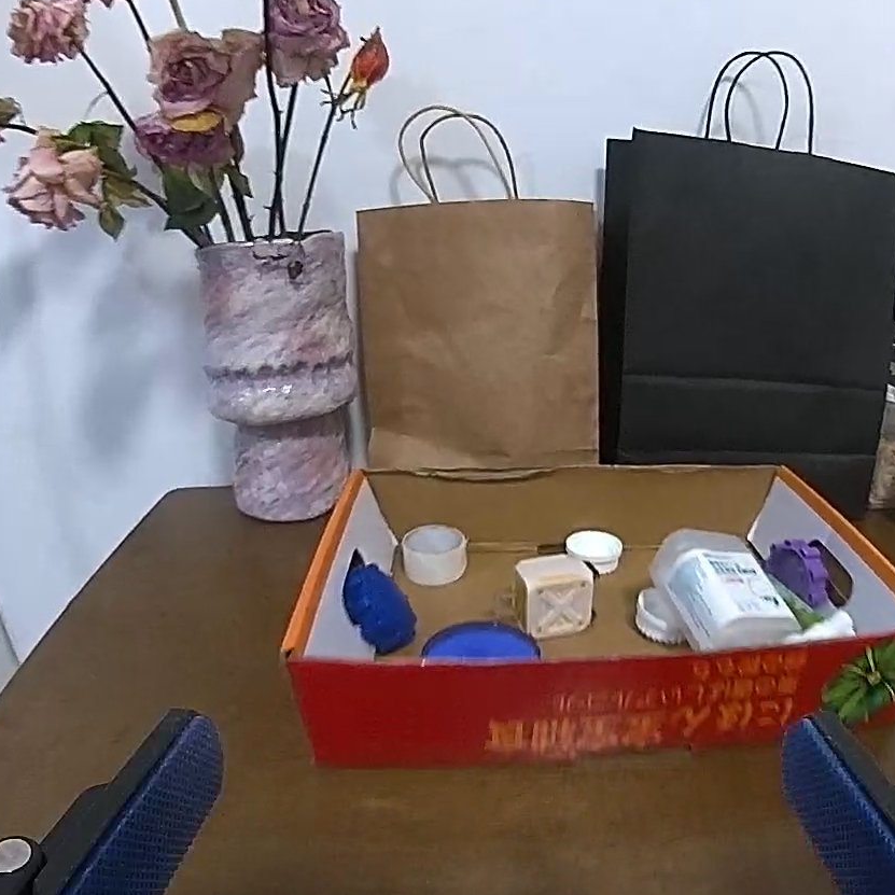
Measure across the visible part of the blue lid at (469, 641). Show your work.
True size ~ 6.2 cm
Edge pixels: (427, 641), (535, 641)
Size in pixels = 535 - 427 = 108 px
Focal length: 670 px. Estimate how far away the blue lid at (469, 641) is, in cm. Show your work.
Depth = focal length * true size / size in pixels = 670 * 6.2 / 108 = 38.5 cm
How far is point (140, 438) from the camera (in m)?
0.62
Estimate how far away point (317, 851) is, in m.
0.26
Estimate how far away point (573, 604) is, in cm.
39.6
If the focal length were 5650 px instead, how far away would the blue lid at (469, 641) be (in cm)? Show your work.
Depth = focal length * true size / size in pixels = 5650 * 6.2 / 108 = 324.4 cm
